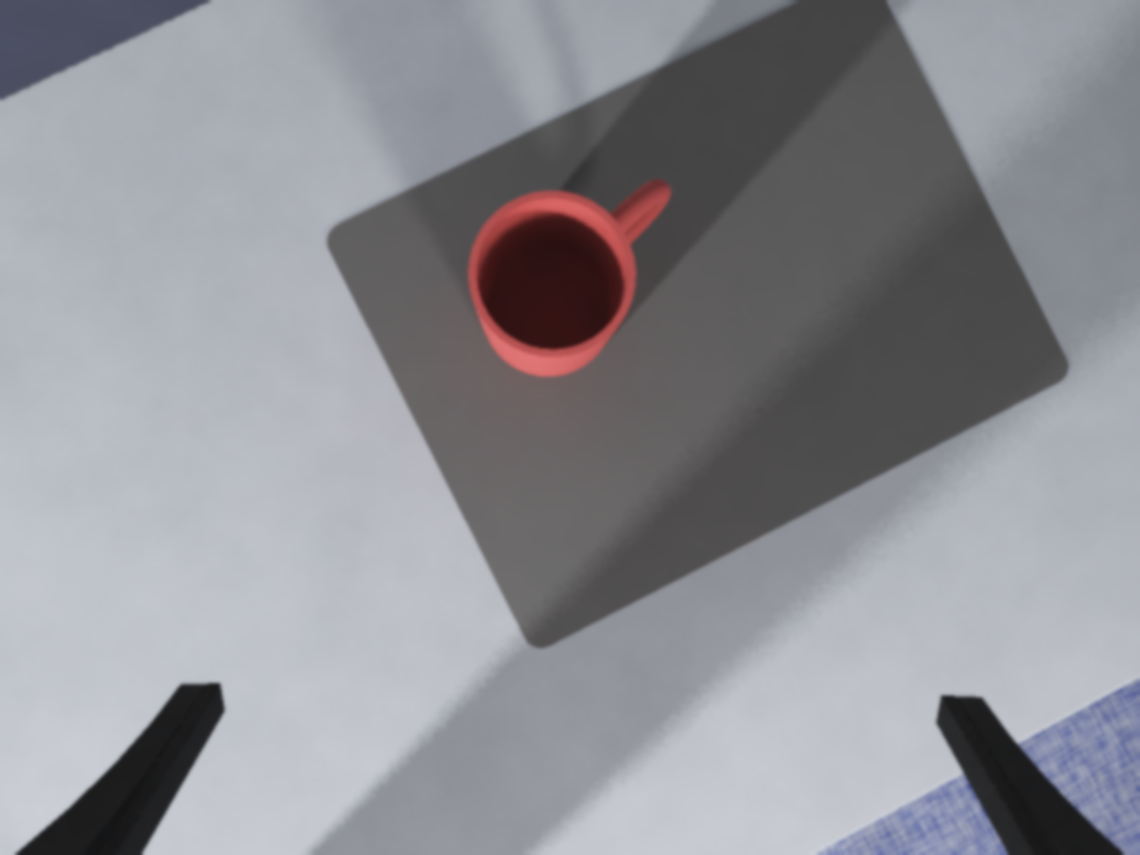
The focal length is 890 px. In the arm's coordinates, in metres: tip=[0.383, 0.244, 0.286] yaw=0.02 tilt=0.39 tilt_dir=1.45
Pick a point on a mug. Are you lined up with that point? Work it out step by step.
Mug: pixel (558, 275)
Spot straight below the gripper: (543, 511)
Error right in the picture ≈ 0.006 m
Error up in the picture ≈ 0.117 m
Picture right, in the arm's axes = (cos(yaw), sin(yaw)) = (cos(0.02), sin(0.02)) = (1.000, 0.020)
Picture up, in the arm's axes = (-sin(yaw), cos(yaw)) = (-0.020, 1.000)
Move = error right × picture right + error up × picture up = 0.006 × (1.000, 0.020) + 0.117 × (-0.020, 1.000) = (0.004, 0.117) m
Target = tip + move = (0.383, 0.244) + (0.004, 0.117) = (0.387, 0.361) m
Distance to move = √(0.004² + 0.117²) = 0.117 m
Lined up (within 0.02 m)? 0.117 ≥ 0.02, so no
